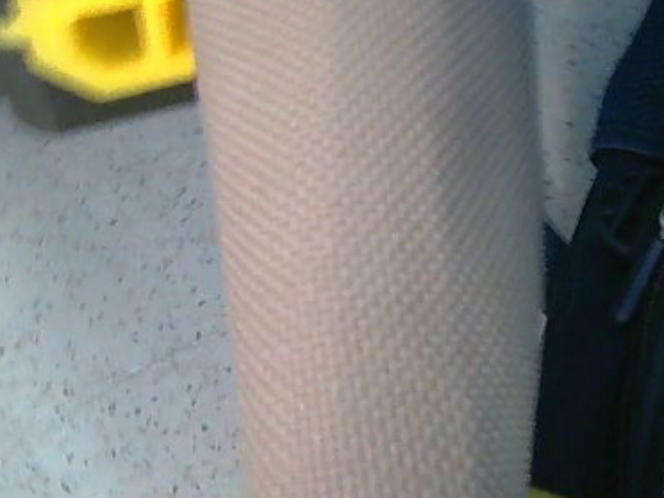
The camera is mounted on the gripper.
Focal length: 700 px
| sensor-to-point (104, 213) distance | 0.374 m. |
| Distance (point (632, 8), point (191, 272)) | 0.231 m. |
| point (149, 381) depth value | 0.315 m. |
| range to point (625, 413) | 0.186 m. |
| point (149, 381) to point (120, 216) dist | 0.095 m. |
